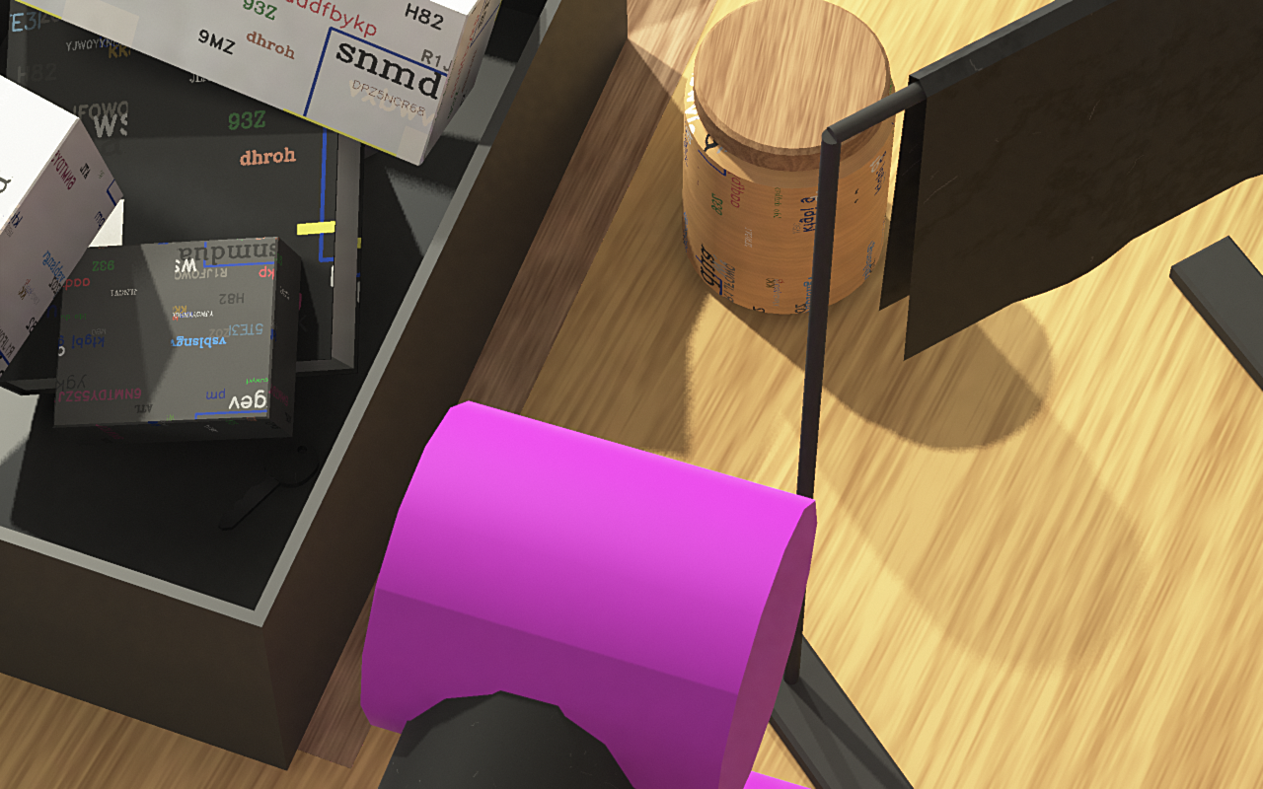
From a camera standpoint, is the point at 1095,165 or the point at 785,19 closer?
the point at 1095,165

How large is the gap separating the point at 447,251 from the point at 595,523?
1.446 ft

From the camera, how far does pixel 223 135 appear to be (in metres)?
1.542

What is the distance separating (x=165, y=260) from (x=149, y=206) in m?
0.053

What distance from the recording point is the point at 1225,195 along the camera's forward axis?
64.82 inches

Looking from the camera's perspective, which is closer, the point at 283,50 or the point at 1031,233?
the point at 1031,233

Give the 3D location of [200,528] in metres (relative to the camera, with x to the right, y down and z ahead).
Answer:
(-0.174, 0.054, 1.559)

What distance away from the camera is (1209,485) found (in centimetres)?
157.2

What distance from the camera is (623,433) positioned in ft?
5.201

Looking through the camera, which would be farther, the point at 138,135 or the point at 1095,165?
the point at 138,135

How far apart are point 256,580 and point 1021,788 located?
31.6 centimetres

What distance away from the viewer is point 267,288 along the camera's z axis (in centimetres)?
148.6

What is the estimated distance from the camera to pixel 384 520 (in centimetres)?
153.2

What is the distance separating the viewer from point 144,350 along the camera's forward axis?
4.896 ft

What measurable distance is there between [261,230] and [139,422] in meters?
0.097

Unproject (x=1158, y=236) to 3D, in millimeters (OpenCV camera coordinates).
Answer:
(224, -67, 1636)

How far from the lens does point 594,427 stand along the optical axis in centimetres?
158.7
